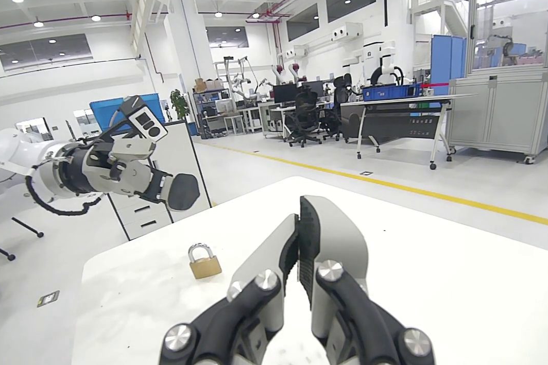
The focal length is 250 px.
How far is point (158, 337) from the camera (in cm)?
32.1
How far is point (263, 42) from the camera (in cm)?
618.1
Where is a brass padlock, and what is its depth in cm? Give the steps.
Location: (204, 267)
Endpoints: (189, 265), (215, 255)
Apparent span = √((215 − 189)² + (265 − 255)²) = 28 px
Real span ≈ 4.7 cm
Depth = focal length × real span ÷ apparent span = 250 × 4.7 ÷ 28 = 42.0 cm
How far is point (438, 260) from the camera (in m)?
0.353
